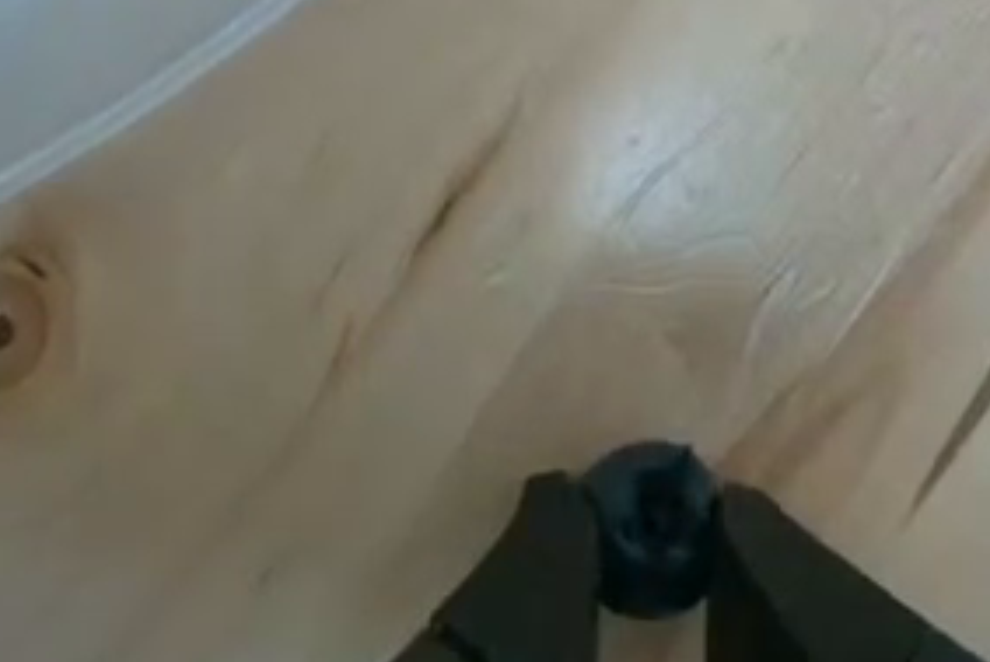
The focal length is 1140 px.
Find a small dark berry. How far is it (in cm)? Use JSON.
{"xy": [641, 530], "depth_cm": 9.9}
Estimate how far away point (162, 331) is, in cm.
11.1
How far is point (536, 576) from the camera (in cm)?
8.5
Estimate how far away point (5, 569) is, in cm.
11.4
